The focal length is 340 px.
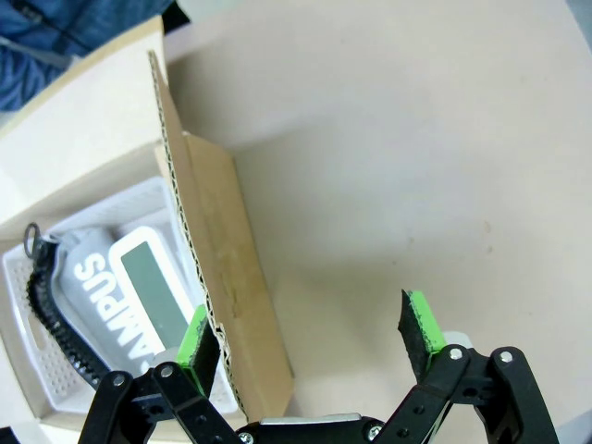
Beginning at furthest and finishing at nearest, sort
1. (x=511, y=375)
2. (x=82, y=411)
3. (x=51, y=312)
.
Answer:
1. (x=82, y=411)
2. (x=51, y=312)
3. (x=511, y=375)

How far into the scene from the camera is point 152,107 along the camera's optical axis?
0.227m

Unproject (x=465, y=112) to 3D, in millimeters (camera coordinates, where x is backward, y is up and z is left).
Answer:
(-289, 115, -166)

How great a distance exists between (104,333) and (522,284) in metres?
0.429

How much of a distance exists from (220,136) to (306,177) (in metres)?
0.101

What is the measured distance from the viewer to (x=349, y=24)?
0.996 ft

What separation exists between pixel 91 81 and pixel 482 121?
14.50 inches

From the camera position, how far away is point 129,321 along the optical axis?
296mm

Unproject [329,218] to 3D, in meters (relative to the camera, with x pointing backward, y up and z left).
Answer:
(-0.320, 0.011, -0.032)

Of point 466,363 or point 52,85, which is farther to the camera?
point 52,85

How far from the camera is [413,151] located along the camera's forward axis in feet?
0.990

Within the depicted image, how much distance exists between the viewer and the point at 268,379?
261 millimetres

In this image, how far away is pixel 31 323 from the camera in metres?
0.344

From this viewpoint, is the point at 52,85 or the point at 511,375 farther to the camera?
the point at 52,85

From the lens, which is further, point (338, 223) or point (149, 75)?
point (338, 223)

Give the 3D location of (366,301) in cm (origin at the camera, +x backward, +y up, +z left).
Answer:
(-31.8, -6.9, -6.8)

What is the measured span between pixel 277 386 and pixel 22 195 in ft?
1.055

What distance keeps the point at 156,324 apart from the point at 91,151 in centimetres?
16.7

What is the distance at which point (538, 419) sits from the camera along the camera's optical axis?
6.0 centimetres

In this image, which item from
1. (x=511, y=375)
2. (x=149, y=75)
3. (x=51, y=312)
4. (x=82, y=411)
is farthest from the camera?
(x=82, y=411)

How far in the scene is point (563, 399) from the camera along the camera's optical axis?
0.915 feet

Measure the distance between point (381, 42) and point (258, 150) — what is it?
17.0cm

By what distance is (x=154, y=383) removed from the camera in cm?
9.5
